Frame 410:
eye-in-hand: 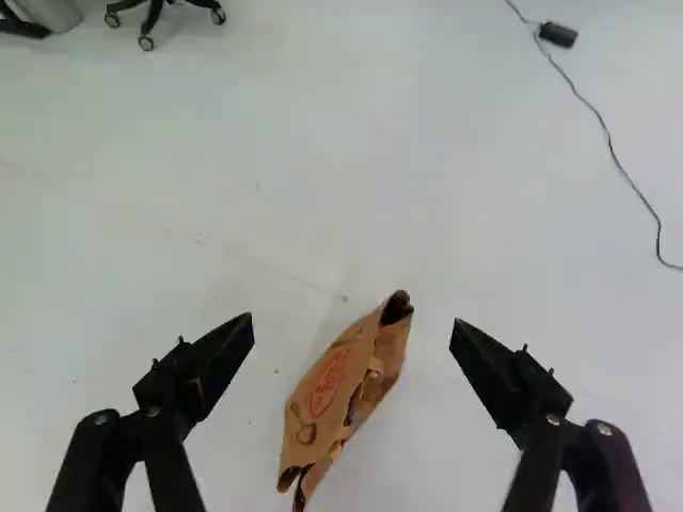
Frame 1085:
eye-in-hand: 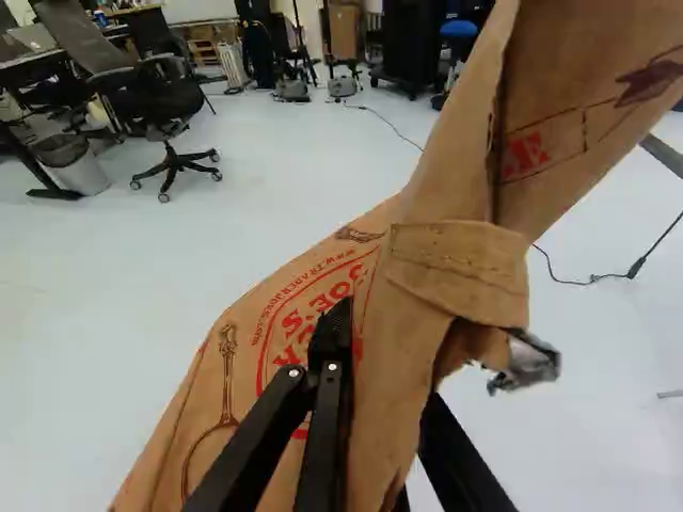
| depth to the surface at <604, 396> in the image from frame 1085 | 0.87 meters. |
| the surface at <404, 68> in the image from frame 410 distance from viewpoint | 1.24 meters. |
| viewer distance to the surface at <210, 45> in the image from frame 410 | 1.32 meters. |
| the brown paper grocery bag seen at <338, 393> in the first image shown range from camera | 0.47 meters. |
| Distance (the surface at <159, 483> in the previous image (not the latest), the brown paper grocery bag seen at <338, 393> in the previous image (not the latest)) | 0.43 meters. |
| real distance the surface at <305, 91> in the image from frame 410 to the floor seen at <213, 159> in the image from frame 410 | 0.54 meters. |
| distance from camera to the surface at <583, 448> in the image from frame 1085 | 0.77 meters. |
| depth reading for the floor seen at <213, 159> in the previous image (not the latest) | 1.04 meters. |
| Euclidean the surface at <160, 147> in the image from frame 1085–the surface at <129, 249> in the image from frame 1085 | 1.63 meters. |
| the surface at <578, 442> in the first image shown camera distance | 0.10 meters. |
